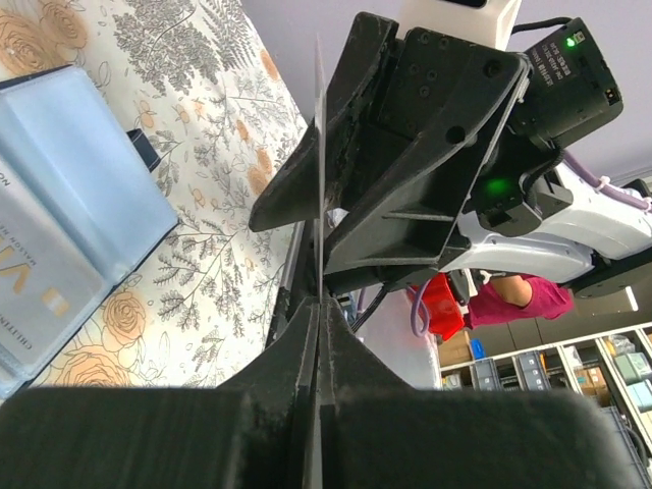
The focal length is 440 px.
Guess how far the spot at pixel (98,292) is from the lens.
approximately 7.9 inches
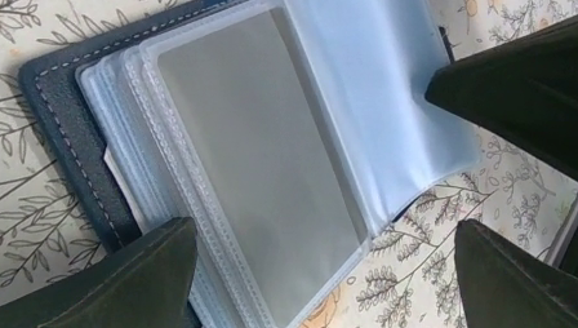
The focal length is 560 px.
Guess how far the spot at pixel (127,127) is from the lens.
approximately 5.6 inches
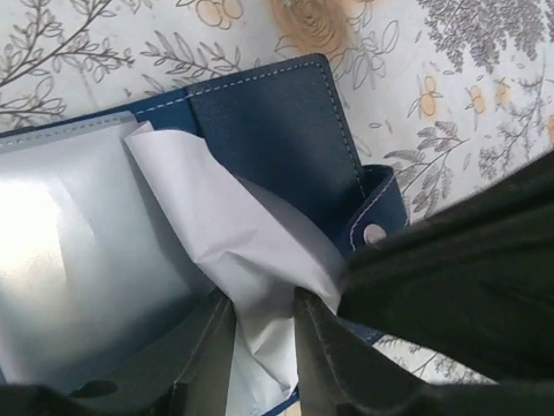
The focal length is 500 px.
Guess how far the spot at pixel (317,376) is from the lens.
approximately 3.5 inches
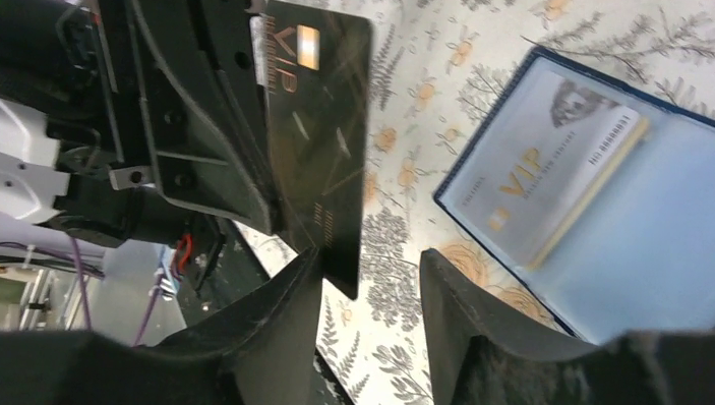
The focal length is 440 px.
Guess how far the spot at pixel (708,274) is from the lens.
approximately 5.8 inches
